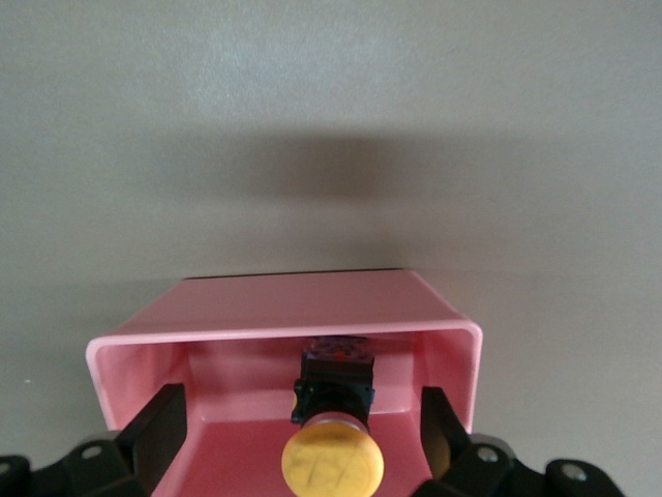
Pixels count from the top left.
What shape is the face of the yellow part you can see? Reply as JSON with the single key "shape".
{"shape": "round"}
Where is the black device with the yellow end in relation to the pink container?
The black device is in the pink container.
Find the depth of point [433, 180]. Roughly is fine.
About 20 centimetres from the camera.
Give me the depth of the pink bin at [309, 307]. Roughly is fine.
Close to 16 centimetres.
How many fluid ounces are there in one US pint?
There are 16 US fluid ounces in one US pint.
Judging from the image, how far is the pink bin at [309, 307] from point [120, 157]? Roughly is fine.
~12 centimetres
What is the depth value of point [236, 34]? Roughly is fine.
Close to 17 centimetres.
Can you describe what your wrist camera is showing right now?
A pink, open container with rounded corners sits against a plain, pale grey surface. Inside it is a dark device with a round yellow piece at its near end. Black gripper fingers reach in from the lower left and lower right.
